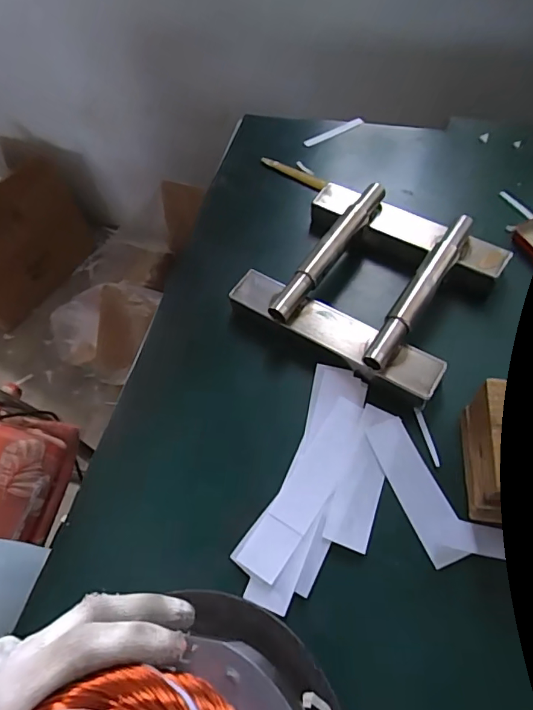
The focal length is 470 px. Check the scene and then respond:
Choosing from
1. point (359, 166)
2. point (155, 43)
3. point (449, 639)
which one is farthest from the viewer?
point (155, 43)

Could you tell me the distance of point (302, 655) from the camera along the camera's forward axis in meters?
0.300

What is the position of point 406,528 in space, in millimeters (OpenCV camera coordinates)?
(102, 127, 343)

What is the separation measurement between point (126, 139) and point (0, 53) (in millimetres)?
322

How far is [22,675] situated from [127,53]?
1.149m

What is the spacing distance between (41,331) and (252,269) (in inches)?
43.74

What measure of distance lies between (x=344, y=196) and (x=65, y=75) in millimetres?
967

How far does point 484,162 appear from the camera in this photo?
55.6cm

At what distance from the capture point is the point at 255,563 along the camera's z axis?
334mm

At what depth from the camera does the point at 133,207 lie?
1.414 metres

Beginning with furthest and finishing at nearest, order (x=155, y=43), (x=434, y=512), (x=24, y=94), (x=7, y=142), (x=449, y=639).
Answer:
(x=7, y=142) > (x=24, y=94) > (x=155, y=43) > (x=434, y=512) > (x=449, y=639)

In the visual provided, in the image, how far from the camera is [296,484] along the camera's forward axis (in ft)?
1.183

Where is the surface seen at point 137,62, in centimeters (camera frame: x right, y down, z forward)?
(-28.0, -63.4, 101.9)

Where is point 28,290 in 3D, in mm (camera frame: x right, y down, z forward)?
(-711, -194, 1407)

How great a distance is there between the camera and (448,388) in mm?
396

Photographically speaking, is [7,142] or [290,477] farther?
[7,142]

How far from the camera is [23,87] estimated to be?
1.167 meters

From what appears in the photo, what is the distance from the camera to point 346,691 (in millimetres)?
300

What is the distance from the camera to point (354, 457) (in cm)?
37.0

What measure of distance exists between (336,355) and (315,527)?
0.458ft

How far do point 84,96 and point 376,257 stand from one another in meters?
1.022

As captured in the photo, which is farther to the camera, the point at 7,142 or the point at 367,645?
the point at 7,142
